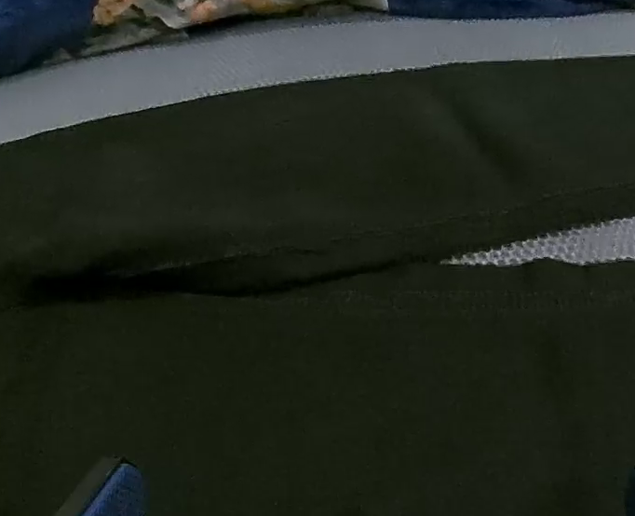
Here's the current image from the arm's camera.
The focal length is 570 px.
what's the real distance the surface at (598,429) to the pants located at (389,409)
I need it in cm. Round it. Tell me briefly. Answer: ~8 centimeters
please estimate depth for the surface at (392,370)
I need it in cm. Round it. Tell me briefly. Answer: Maybe 22 centimeters.
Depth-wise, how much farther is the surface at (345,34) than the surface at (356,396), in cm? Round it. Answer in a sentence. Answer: My estimate is 25 centimeters.
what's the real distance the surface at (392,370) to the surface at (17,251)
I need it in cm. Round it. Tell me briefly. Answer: About 23 centimeters apart.
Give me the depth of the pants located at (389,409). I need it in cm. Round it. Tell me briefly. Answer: Around 21 centimeters.
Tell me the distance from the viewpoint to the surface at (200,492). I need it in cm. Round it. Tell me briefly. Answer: 20 centimeters.
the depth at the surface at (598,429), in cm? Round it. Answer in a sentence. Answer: It's 19 centimeters away.
